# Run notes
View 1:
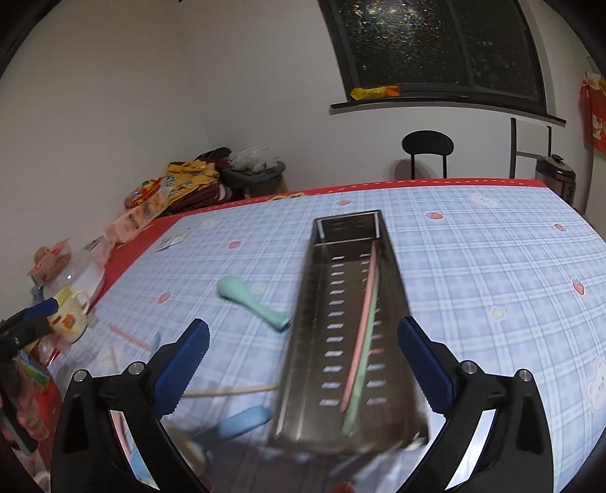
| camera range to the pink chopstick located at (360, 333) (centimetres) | 20 |
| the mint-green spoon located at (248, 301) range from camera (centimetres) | 27 |
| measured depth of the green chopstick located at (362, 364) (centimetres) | 17 |
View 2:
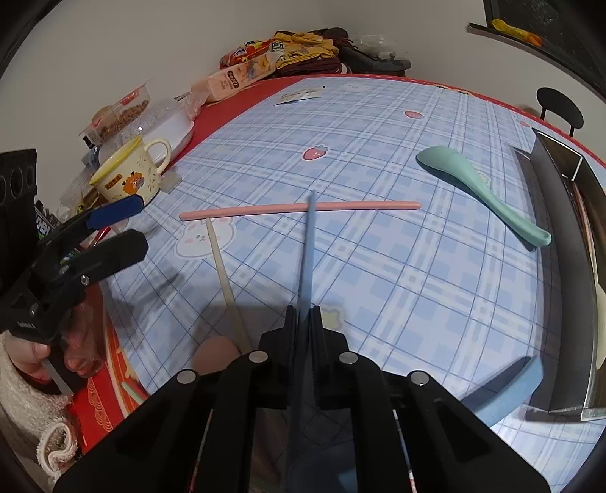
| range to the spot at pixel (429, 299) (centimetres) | 12 |
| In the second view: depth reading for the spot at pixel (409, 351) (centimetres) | 11 |
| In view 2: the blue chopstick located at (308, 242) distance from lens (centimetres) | 16 |
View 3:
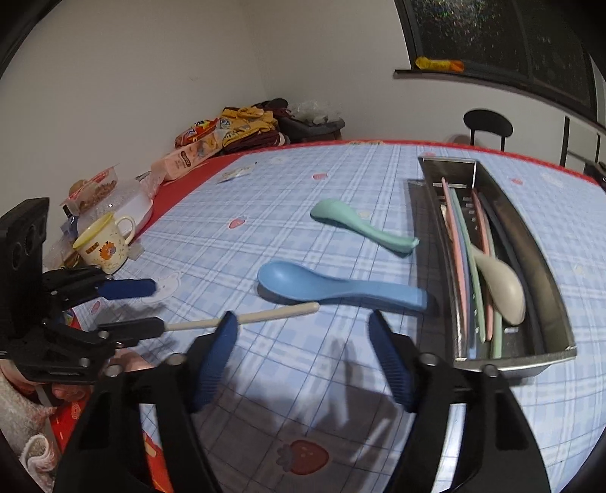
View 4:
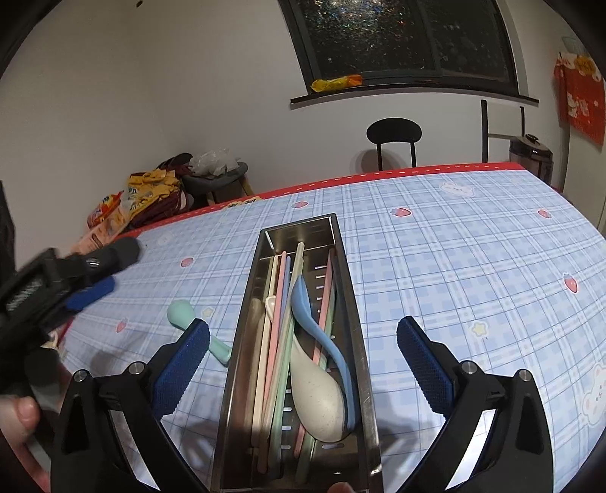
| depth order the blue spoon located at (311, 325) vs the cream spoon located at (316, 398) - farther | blue spoon |
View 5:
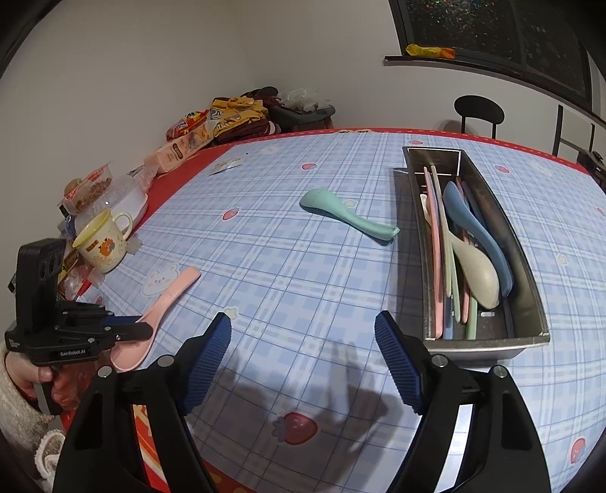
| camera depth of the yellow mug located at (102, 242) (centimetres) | 29 |
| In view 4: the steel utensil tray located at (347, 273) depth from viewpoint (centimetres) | 20 |
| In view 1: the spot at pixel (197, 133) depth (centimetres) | 115 |
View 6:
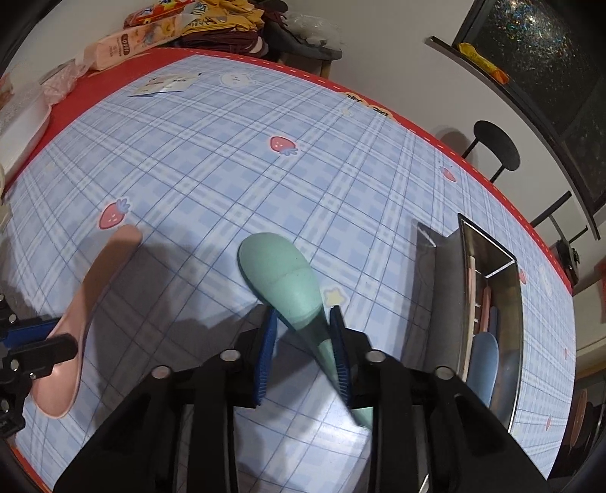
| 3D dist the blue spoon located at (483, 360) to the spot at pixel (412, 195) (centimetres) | 17 |
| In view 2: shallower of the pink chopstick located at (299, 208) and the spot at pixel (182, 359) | spot at pixel (182, 359) |
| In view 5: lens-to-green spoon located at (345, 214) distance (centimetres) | 26 |
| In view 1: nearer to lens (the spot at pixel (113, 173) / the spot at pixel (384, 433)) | spot at pixel (384, 433) |
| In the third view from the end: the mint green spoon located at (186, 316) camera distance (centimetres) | 24 |
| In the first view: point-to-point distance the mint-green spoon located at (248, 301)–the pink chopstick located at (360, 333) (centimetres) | 14 |
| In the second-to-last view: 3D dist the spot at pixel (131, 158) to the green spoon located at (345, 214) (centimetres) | 79 |
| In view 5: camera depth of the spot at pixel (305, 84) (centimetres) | 104 |
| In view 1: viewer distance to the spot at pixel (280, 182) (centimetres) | 121 |
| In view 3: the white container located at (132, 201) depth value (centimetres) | 38 |
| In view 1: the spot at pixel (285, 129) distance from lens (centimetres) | 113 |
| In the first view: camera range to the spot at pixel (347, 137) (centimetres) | 109 |
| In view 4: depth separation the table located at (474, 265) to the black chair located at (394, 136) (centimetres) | 65 |
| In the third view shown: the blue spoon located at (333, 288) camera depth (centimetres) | 18 |
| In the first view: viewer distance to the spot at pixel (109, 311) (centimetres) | 33 |
